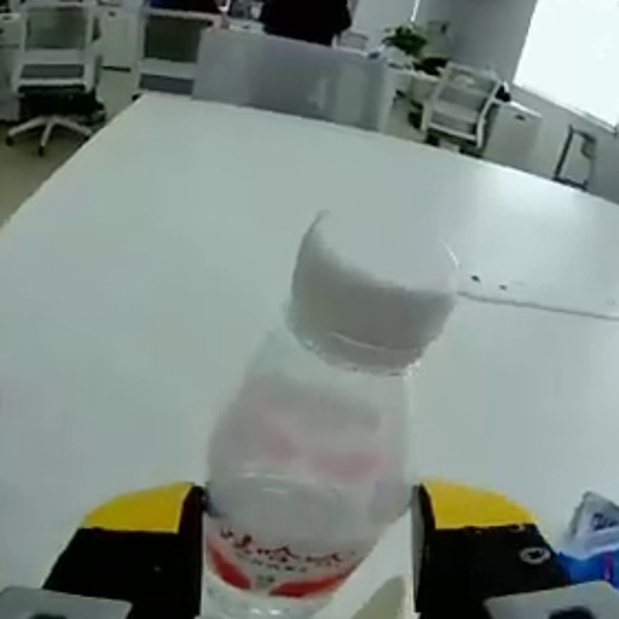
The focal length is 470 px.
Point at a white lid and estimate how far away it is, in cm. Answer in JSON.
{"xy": [374, 277], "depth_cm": 7.4}
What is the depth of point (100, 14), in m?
2.312
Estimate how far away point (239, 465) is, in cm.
9.7
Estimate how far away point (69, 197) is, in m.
0.434
